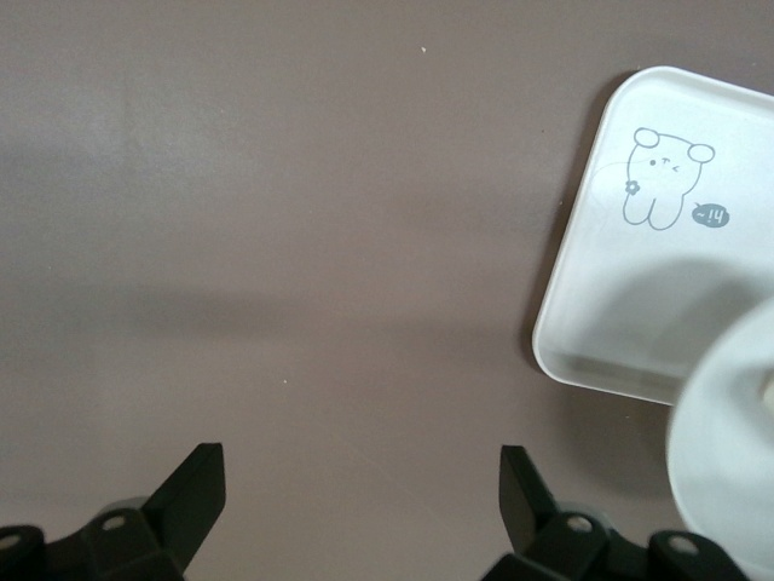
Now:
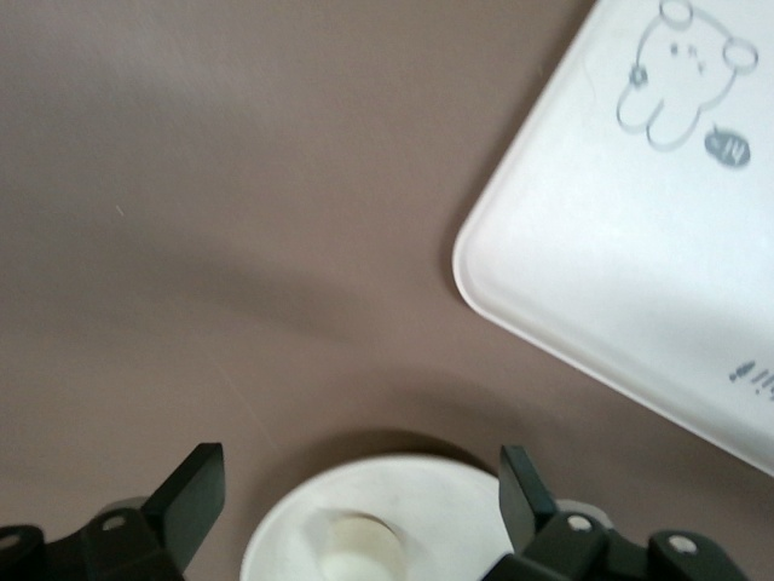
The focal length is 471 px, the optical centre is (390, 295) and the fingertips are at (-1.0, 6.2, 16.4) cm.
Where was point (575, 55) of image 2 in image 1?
[584, 189]
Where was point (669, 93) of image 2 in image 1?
[658, 192]
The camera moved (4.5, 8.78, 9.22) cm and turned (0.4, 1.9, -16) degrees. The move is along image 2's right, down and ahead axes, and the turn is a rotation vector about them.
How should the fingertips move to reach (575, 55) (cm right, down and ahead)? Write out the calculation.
In image 1: (584, 189)
Lens distortion: small
Without the rotation = (584, 189) rotated by (-0.4, -1.9, 16) degrees = (587, 248)
Shift in y = 248 - 55 = 193 px
Pixels from centre = 248 - 295 = -47 px
Depth = (focal length * move down - pixels from centre * move ahead) / shift = (471 * 8.78 - (-47) * 9.22) / 193 = (4135.38 - (-433.34)) / 193 = 4568.72 / 193 = 23.7 cm
Right of the camera ~ 9.4 cm
Down from the camera ~ -12.3 cm
Offset = (right, down, depth) - fingertips = (9.4, -12.3, 23.7) - (-1.0, 6.2, 16.4) = (10.4, -18.5, 7.3) cm
Between the fingers? no
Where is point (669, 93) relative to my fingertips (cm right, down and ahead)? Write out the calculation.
In image 1: (658, 192)
Lens distortion: small
Without the rotation = (658, 192) rotated by (-0.4, -1.9, 16) degrees = (655, 271)
Shift in y = 271 - 93 = 178 px
Pixels from centre = 271 - 295 = -24 px
Depth = (focal length * move down - pixels from centre * move ahead) / shift = (471 * 8.78 - (-24) * 9.22) / 178 = (4135.38 - (-221.28)) / 178 = 4356.66 / 178 = 24.5 cm
Right of the camera ~ 14.7 cm
Down from the camera ~ -10.6 cm
Offset = (right, down, depth) - fingertips = (14.7, -10.6, 24.5) - (-1.0, 6.2, 16.4) = (15.7, -16.8, 8.1) cm
Between the fingers? no
